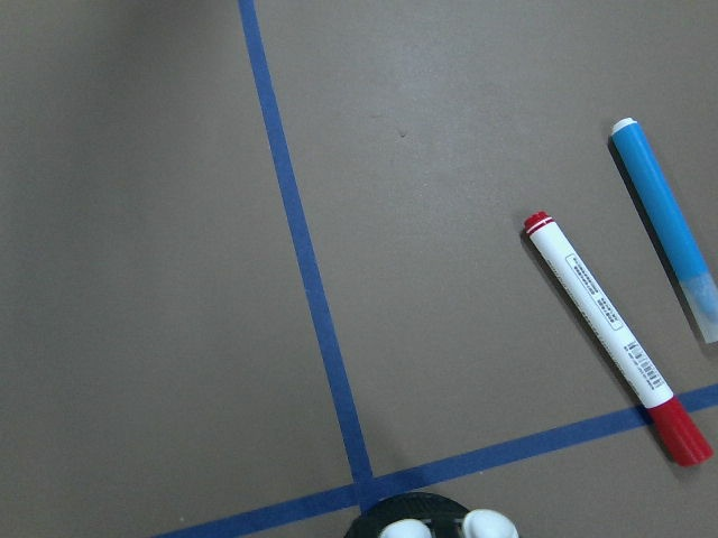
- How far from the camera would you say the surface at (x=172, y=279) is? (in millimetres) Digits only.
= 285
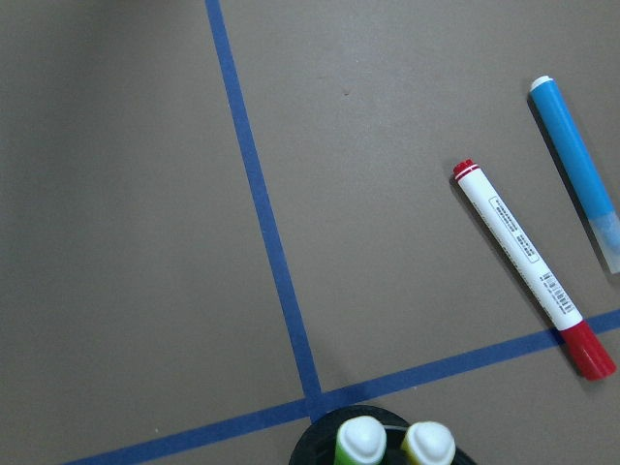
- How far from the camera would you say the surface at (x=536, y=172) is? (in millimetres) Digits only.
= 286
